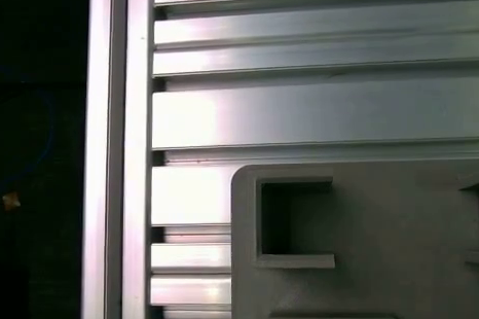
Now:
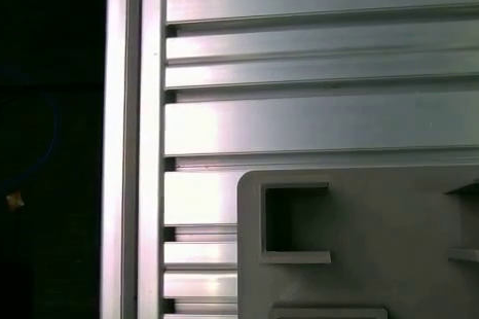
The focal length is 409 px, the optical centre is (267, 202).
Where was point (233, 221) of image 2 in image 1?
[227, 221]
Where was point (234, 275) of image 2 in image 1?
[228, 280]
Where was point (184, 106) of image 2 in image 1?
[174, 95]
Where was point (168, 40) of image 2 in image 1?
[156, 23]
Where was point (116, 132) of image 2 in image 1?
[99, 123]
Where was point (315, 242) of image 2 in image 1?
[317, 243]
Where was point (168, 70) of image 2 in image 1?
[156, 56]
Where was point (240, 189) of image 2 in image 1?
[233, 185]
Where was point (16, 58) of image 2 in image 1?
[13, 56]
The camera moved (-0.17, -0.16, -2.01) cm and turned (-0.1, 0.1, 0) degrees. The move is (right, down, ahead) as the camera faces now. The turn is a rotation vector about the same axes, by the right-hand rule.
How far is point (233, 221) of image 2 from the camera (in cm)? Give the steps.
In image 1: (227, 221)
Lens distortion: small
With the camera's turn undone = (227, 221) rotated by (0.1, -0.1, 0) degrees = (226, 220)
Parallax in x = 226 - 233 = -7 px, too small to triangulate
Depth ≈ 22.7 cm
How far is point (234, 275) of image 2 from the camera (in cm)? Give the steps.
In image 1: (228, 280)
Lens distortion: small
With the camera's turn undone = (228, 280) rotated by (0.1, -0.1, 0) degrees = (227, 279)
Parallax in x = 227 - 234 = -7 px, too small to triangulate
Depth ≈ 22.6 cm
